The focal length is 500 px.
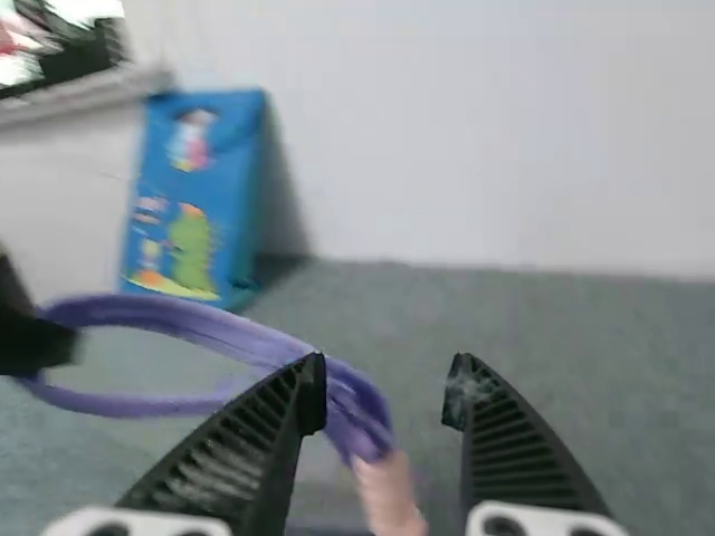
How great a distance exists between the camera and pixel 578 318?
1.430ft

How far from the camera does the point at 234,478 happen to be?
0.085 meters

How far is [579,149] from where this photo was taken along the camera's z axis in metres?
0.431

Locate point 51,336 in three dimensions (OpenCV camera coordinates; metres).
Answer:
(-0.116, 0.025, 0.185)

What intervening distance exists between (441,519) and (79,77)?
70.7 centimetres

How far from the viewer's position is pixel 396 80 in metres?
0.484

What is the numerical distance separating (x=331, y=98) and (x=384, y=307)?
22.6cm

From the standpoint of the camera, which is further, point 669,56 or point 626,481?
point 669,56

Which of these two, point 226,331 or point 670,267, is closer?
point 226,331

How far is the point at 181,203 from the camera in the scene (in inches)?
23.82

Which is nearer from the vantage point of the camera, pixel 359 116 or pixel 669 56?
pixel 669 56

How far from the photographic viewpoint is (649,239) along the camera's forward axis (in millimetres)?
440

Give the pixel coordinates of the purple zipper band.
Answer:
(225, 328)

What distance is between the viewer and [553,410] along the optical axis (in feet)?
1.166

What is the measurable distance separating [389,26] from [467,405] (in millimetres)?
436

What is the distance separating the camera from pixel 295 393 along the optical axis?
111mm

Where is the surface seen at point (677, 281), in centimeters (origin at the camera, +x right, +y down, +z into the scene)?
(27.3, 1.2, 44.7)

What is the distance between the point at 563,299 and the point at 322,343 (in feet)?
0.752
